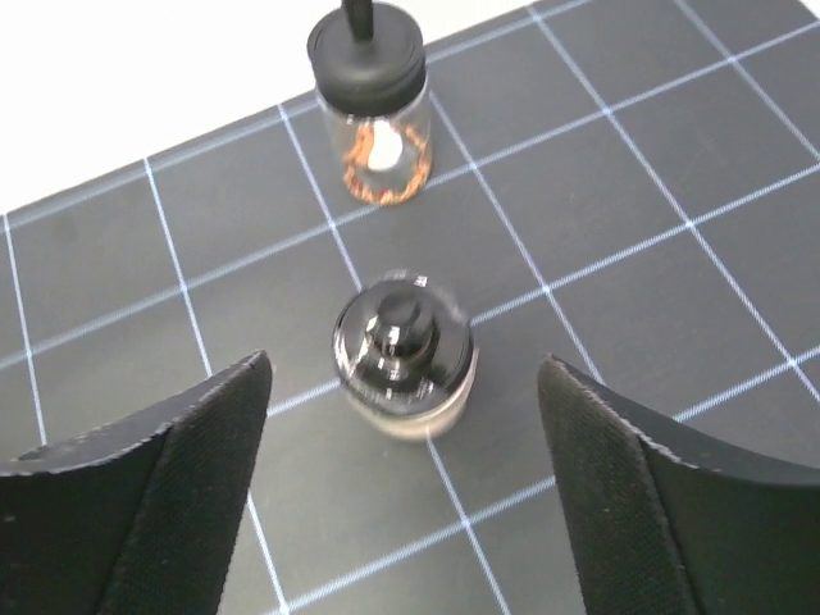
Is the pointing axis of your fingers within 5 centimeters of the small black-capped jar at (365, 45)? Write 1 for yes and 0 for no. 1
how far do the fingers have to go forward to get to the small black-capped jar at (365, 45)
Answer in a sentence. I'd say 18.2 centimeters.
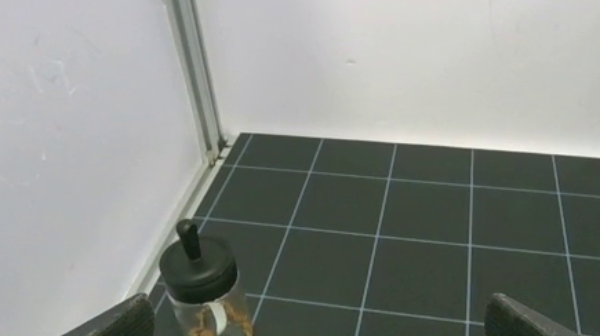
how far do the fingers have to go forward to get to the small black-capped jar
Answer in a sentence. I'd say 18.9 centimeters.
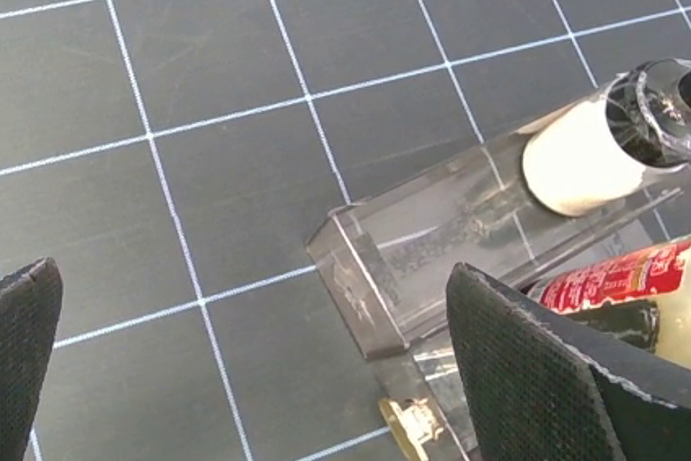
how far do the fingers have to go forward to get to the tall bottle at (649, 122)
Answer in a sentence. I'd say 16.4 centimeters.
